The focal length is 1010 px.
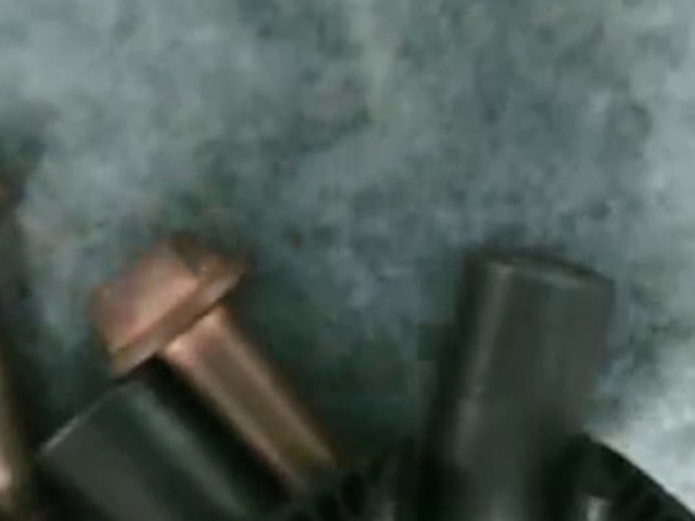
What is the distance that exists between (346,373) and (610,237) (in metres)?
0.036

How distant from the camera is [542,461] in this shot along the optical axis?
110 mm

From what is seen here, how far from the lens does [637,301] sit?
0.393 feet

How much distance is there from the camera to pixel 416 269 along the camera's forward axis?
12.3 cm

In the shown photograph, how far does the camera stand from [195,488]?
0.118m

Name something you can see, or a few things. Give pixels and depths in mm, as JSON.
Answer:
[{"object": "dark sleeve", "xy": [513, 391], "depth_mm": 108}, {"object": "copper bolt", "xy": [226, 359], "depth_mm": 118}]

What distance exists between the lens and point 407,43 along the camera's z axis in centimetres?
12.0

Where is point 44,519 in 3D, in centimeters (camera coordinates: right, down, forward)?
(-3.5, 3.0, 12.6)

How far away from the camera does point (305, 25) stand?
121 millimetres

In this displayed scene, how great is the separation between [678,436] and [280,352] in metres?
0.050

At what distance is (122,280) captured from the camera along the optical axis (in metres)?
0.120

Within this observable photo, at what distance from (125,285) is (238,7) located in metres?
0.034

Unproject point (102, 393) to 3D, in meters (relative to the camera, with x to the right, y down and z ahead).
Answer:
(-0.030, 0.016, 0.131)

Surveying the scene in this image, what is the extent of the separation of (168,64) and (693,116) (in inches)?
2.43

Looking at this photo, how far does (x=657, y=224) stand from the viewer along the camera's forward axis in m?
0.118
